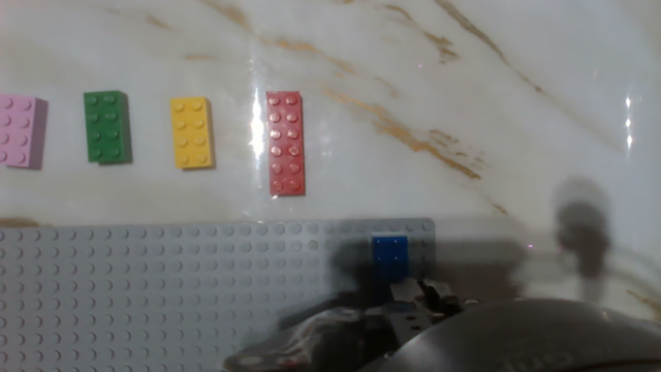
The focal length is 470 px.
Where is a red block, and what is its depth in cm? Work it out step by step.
Pixel: (283, 101)
Edge pixels: (284, 92), (287, 195)
Apparent size = √((287 − 284)² + (195 − 92)²) = 103 px
Real size ≈ 4.8 cm
Depth = focal length × real size ÷ apparent size = 470 × 4.8 ÷ 103 = 21.9 cm
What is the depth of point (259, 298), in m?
0.221
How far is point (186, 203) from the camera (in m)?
0.222
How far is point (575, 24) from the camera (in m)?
0.233
